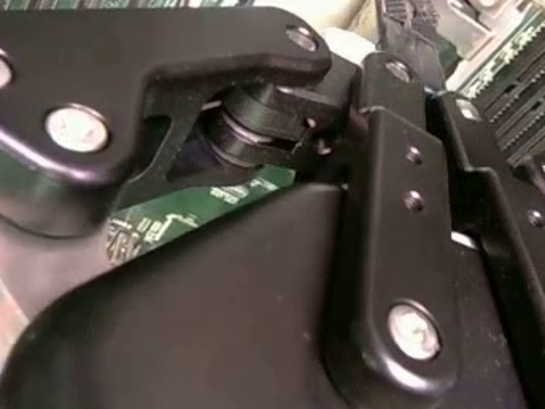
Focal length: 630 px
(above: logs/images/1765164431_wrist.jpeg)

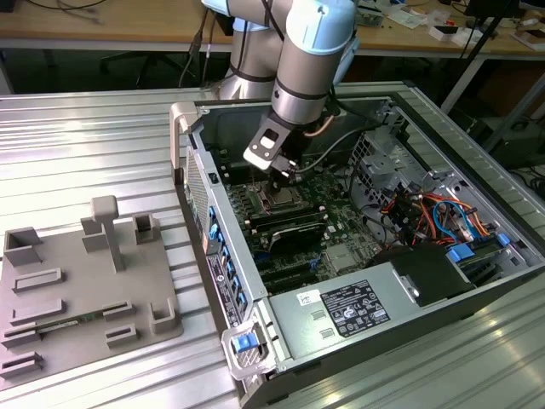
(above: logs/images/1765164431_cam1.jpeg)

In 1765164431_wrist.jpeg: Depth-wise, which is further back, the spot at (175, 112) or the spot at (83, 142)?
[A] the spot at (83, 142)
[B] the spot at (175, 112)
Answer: B
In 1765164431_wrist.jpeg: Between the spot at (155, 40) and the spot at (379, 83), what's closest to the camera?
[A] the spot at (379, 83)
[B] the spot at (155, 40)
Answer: B
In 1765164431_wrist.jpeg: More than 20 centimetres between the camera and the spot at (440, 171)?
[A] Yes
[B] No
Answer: B
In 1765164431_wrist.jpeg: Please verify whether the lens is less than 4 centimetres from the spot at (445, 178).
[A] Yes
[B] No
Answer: B
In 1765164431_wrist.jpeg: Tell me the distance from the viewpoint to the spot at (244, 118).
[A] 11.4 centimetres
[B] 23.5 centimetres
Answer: A
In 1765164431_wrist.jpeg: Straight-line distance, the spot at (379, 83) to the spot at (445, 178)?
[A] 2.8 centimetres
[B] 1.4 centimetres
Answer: A
